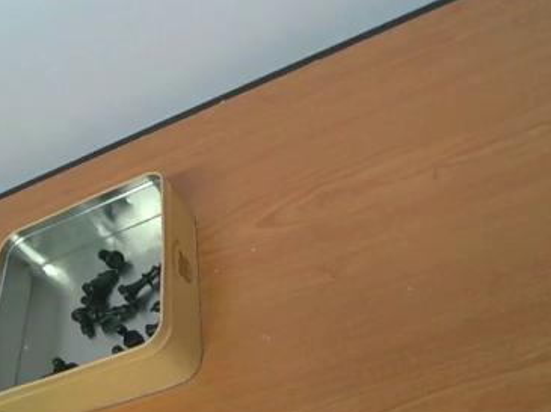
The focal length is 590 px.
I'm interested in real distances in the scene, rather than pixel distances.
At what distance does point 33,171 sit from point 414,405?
571mm

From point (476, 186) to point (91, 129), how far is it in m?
0.453

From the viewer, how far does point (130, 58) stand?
641 mm

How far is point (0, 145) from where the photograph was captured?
70.1cm

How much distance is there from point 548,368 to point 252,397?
18.2 centimetres

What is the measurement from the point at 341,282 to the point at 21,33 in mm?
425

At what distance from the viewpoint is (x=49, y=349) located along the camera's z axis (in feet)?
1.641

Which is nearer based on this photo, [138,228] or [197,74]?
[138,228]

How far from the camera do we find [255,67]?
0.668 metres

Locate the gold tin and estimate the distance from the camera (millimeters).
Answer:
(107, 382), 411 millimeters

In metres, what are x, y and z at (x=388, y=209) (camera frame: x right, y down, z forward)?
(0.084, 0.003, 0.459)

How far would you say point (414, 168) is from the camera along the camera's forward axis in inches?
18.72

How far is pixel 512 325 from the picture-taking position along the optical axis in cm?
36.5

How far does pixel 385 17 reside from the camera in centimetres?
64.4

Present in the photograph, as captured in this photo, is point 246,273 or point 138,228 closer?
point 246,273

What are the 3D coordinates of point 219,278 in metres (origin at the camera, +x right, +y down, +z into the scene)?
(-0.046, 0.060, 0.480)

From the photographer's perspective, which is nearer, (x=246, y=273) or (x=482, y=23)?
(x=246, y=273)

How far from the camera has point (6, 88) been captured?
647 millimetres
